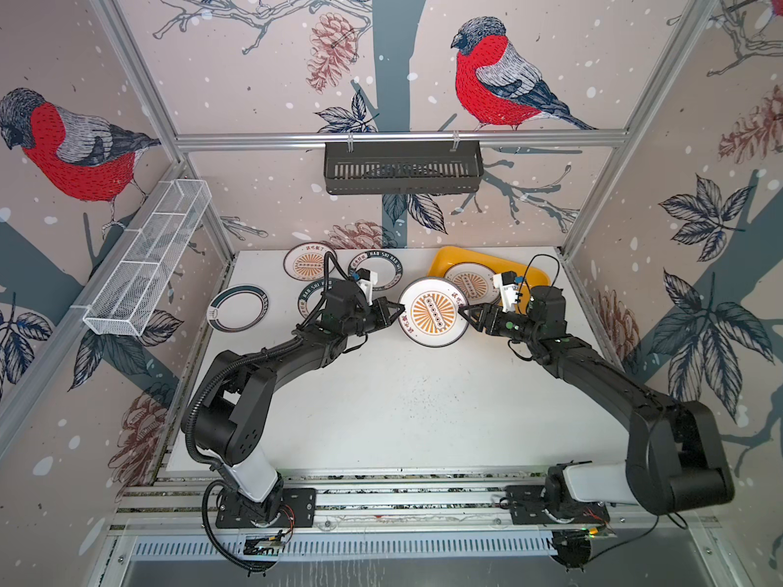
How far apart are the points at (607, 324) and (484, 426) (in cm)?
52.7
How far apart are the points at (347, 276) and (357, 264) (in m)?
0.369
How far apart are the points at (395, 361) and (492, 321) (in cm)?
31.1
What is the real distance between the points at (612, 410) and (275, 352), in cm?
51.2
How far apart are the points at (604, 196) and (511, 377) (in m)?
0.611
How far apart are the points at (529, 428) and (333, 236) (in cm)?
81.6
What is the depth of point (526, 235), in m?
1.220
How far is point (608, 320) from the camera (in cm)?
105.7
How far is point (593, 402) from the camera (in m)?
0.562
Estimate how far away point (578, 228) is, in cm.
117.1
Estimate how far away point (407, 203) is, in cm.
113.8
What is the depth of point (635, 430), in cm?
45.1
